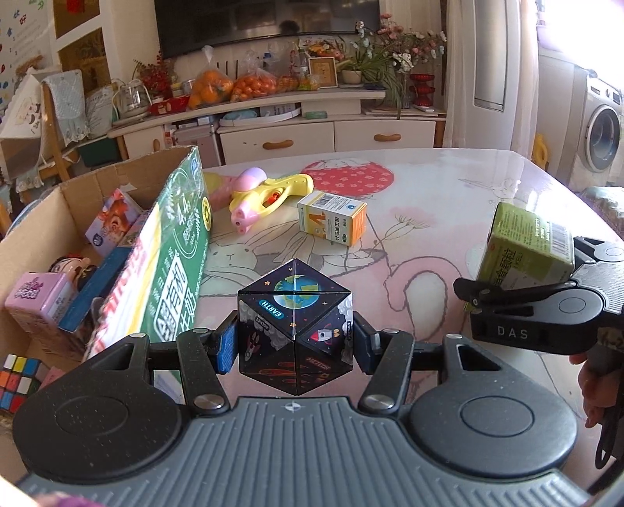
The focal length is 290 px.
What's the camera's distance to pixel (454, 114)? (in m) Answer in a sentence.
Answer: It's 1.43 m away.
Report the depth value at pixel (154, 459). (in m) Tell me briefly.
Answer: 0.04 m, roughly.
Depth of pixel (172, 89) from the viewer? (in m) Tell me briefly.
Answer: Looks like 1.41 m.
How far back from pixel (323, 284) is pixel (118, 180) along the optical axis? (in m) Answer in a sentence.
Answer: Pixel (118, 180) is farther by 0.14 m.
